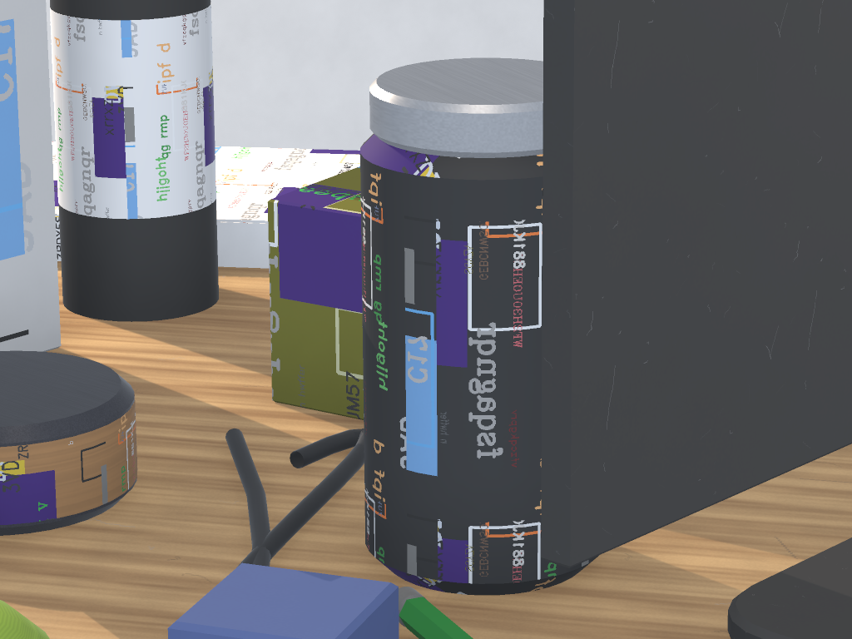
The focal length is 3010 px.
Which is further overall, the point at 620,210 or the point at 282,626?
the point at 282,626

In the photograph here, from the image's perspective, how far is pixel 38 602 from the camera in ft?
2.843

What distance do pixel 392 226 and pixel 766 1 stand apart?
21.5 centimetres

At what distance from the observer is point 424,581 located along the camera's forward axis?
0.869 m

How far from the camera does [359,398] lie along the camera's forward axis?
1018 mm

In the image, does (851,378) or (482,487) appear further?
(482,487)

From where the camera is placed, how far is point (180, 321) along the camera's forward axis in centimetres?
113.1

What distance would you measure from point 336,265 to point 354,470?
81mm

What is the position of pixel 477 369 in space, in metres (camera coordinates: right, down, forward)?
(0.014, 0.014, 0.843)

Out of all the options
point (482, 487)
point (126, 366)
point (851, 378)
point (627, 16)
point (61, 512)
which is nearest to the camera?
point (627, 16)

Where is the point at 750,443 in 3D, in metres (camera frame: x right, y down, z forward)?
(0.073, 0.028, 0.677)

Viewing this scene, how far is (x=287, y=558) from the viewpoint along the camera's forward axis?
0.898 metres

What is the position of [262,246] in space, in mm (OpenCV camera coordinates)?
(-65, -29, 1198)

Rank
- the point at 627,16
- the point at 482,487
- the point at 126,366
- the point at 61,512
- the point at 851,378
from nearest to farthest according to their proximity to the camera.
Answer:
the point at 627,16 < the point at 851,378 < the point at 482,487 < the point at 61,512 < the point at 126,366

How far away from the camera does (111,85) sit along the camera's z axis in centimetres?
110.5

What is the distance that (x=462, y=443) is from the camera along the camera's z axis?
0.850 meters

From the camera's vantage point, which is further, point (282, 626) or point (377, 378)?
point (377, 378)

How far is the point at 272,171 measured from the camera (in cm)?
127.1

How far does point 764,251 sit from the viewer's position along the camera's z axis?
0.667 metres

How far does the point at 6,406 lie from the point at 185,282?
21.5cm

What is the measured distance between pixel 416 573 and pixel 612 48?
289 millimetres

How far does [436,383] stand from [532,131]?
0.077 meters

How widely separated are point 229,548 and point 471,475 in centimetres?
9.3
